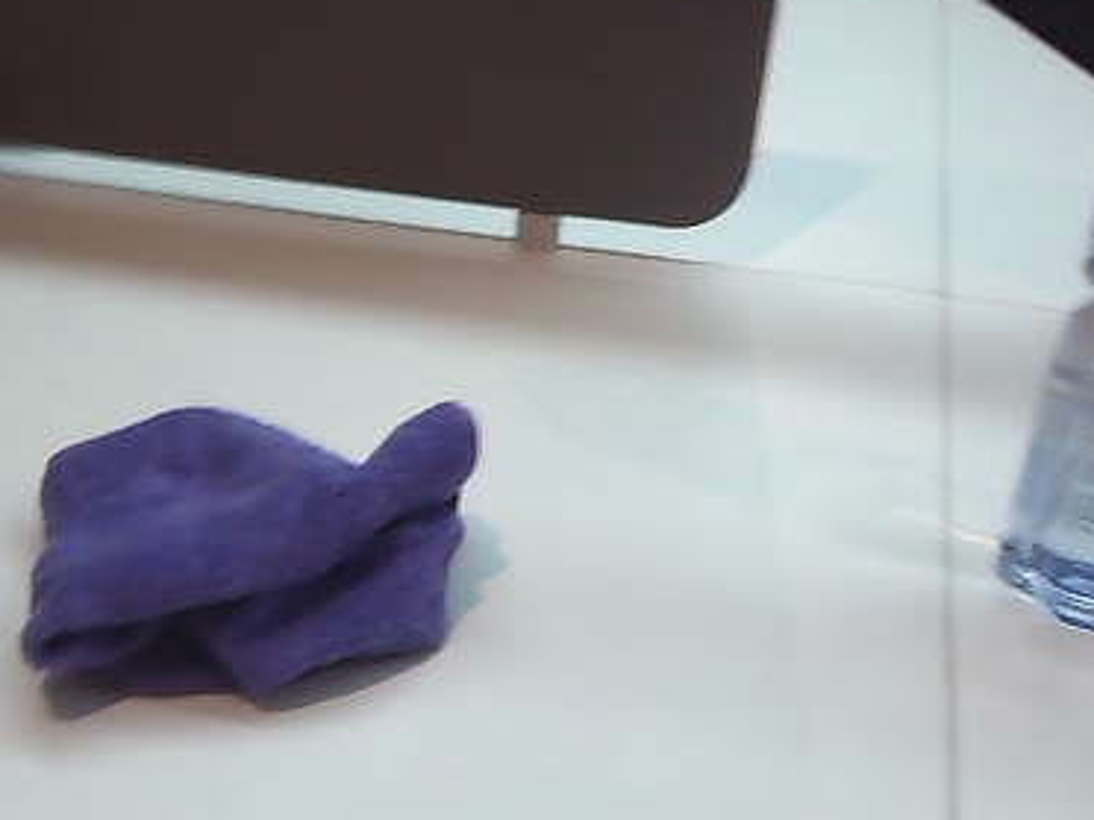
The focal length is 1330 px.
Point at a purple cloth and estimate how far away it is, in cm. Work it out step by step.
Location: (222, 554)
Endpoints: (43, 556), (455, 547)
Span in pixels = √((455 - 43)² + (556 - 547)²) = 412 px
True span ≈ 12.3 cm
Depth = focal length · true span / span in pixels = 1330 · 12.3 / 412 = 39.7 cm
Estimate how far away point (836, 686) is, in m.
0.40
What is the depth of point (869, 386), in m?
0.56
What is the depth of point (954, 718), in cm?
39.0
